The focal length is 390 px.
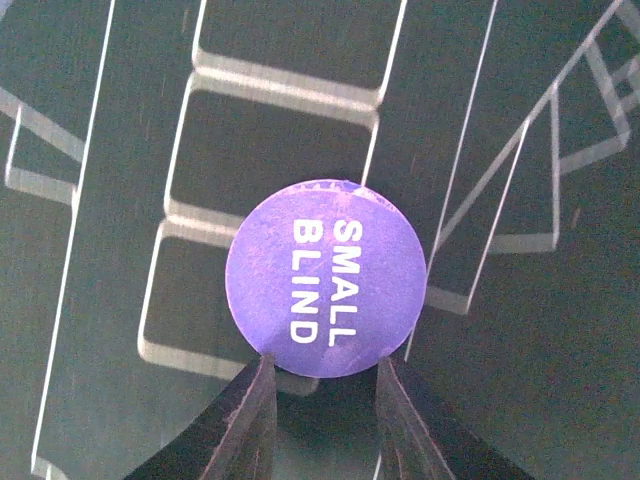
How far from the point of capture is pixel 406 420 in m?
0.067

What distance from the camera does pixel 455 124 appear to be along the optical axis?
0.091 m

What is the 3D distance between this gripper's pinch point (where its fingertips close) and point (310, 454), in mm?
21

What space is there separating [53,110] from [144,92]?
22 mm

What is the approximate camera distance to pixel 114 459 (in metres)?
0.099

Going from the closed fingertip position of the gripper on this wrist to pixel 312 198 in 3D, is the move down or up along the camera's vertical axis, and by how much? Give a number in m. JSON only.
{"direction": "up", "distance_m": 0.043}

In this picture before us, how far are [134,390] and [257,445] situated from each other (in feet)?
0.131

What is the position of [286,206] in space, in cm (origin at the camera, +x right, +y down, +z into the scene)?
(-0.6, -0.8, 8.5)

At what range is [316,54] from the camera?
0.090 meters

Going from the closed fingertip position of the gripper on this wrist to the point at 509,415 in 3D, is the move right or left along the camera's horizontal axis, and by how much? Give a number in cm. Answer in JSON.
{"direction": "right", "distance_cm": 4.6}

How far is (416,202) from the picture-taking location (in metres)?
0.093

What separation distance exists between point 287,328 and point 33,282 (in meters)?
0.064

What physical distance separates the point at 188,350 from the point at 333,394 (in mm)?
38

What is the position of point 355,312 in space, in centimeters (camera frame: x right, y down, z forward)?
(0.9, 1.6, 8.8)

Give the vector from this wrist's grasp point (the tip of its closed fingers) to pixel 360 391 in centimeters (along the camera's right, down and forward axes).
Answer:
(0.8, 0.4, 0.1)

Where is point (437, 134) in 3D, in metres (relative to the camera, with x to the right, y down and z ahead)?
(0.029, -0.025, 0.092)

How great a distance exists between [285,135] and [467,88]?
0.044m

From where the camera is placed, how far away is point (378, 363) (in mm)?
92

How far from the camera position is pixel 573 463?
0.098 meters

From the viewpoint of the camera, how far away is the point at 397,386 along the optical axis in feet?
0.247

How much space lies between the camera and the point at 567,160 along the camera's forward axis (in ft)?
0.302

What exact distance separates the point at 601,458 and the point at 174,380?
11.0 centimetres
